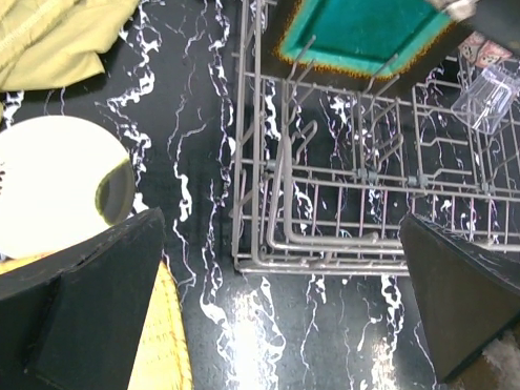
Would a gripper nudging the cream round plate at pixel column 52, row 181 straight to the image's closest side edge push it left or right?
left
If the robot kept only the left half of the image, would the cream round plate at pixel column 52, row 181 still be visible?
yes
